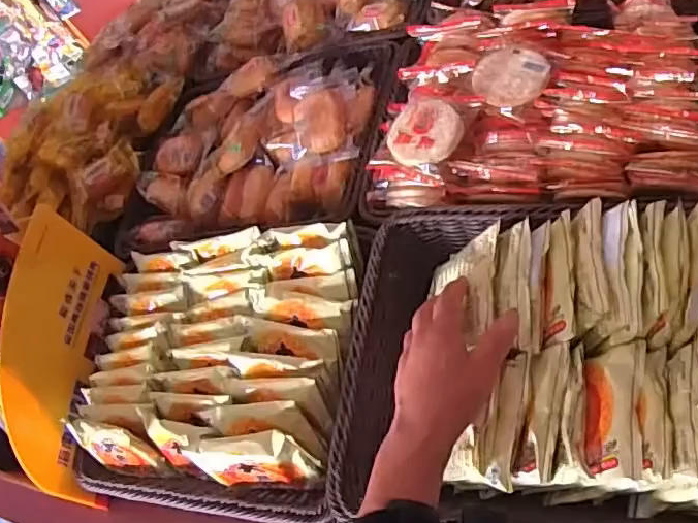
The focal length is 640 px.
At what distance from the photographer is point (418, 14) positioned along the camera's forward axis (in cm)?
83.1

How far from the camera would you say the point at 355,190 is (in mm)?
688

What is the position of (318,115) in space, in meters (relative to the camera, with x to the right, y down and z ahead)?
(-0.042, -0.163, 0.708)

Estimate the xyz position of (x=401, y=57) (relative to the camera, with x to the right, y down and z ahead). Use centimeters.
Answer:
(5.2, -26.0, 78.8)

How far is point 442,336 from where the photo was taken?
0.44m

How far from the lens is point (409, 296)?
59.6 centimetres

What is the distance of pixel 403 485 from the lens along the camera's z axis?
0.36 metres

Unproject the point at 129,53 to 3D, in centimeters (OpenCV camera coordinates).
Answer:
(-41.8, -37.1, 105.4)

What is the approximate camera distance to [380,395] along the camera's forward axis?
0.55m

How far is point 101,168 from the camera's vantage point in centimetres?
87.0

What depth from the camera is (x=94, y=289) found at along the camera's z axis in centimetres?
77.4

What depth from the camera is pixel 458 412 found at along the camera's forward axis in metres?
0.40
